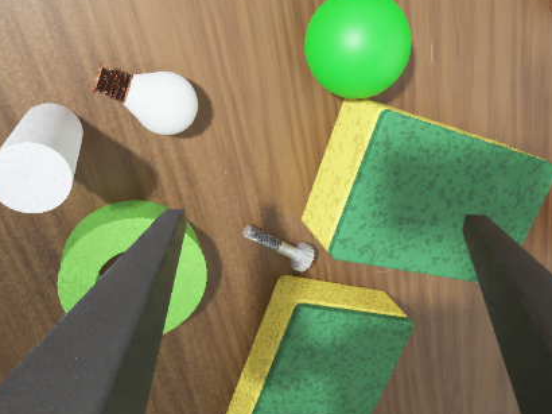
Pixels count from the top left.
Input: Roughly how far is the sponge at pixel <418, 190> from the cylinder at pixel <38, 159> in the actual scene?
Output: 14.6 centimetres
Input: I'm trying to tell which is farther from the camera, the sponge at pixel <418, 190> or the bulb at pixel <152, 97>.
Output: The sponge
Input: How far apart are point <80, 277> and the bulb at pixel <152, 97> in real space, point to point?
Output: 8.0 centimetres
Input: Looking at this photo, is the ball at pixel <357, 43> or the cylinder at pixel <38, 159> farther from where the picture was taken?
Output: The ball
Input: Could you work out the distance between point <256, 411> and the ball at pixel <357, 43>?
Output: 17.9 centimetres
